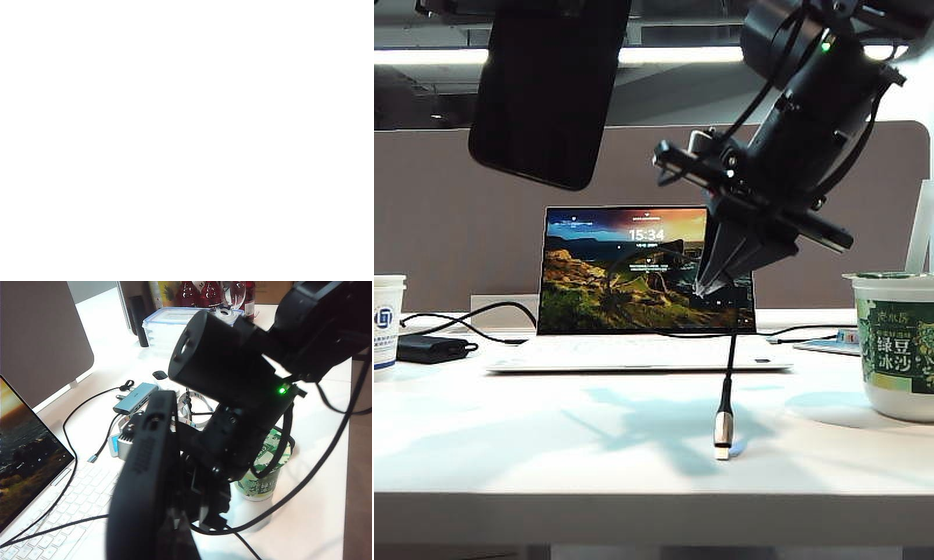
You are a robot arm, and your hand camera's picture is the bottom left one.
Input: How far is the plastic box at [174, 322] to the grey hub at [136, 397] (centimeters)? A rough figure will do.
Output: 27 centimeters or so.
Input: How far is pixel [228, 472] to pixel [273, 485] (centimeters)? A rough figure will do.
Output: 17 centimeters or so.
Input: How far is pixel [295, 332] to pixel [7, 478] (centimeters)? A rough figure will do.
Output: 47 centimeters or so.
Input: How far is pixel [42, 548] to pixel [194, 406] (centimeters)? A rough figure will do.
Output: 40 centimeters or so.
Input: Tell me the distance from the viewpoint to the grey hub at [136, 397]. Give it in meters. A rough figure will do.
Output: Close to 0.65 meters.
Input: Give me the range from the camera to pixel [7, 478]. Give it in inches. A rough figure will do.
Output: Close to 17 inches.
